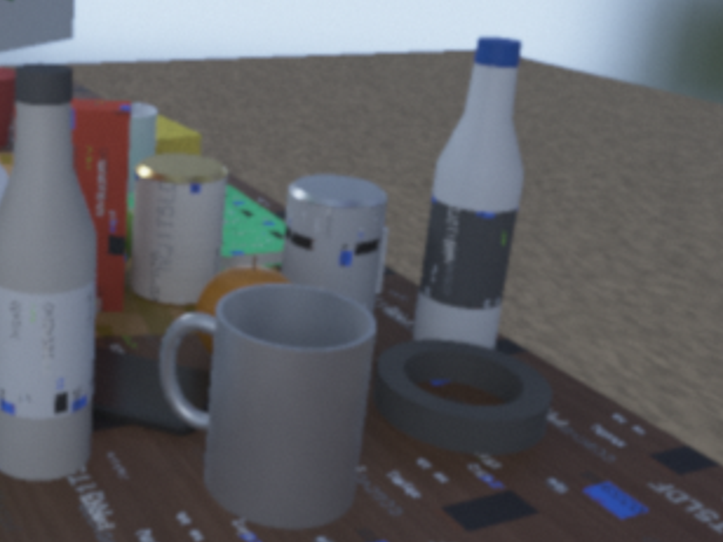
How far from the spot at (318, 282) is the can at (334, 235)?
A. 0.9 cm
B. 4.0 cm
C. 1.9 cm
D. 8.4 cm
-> B. 4.0 cm
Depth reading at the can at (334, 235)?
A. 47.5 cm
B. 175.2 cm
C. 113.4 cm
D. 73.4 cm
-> D. 73.4 cm
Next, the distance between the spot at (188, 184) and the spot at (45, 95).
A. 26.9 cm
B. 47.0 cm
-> A. 26.9 cm
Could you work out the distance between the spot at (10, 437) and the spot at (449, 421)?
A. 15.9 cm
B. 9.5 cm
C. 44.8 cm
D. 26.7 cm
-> D. 26.7 cm
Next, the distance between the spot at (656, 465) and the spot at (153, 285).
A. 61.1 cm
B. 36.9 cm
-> B. 36.9 cm
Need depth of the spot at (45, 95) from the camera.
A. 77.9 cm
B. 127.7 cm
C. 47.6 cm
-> C. 47.6 cm
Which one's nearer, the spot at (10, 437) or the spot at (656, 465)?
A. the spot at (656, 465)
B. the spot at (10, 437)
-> B. the spot at (10, 437)
